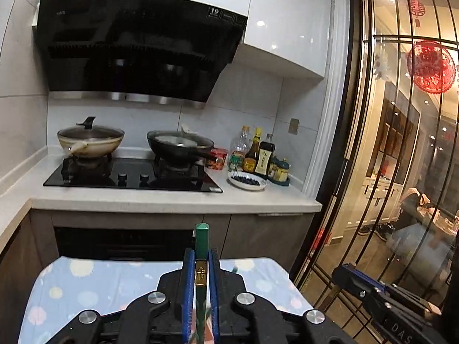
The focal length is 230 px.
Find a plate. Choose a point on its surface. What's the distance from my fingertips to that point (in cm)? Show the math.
Where the fingertips would meet: pixel (200, 254), depth ≈ 13.1 cm
Plate: pixel (236, 183), depth ≈ 107.0 cm
Ahead = object depth − fingertip depth = 107.0 − 13.1 = 93.9 cm
Right of the fingertips ≈ 16.8 cm
Down from the fingertips ≈ -9.2 cm
Distance = √(ahead² + right² + down²) = √(93.9² + 16.8² + (-9.2)²) = 95.8 cm
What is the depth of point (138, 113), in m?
1.18
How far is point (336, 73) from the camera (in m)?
0.89
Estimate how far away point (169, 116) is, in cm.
124.1
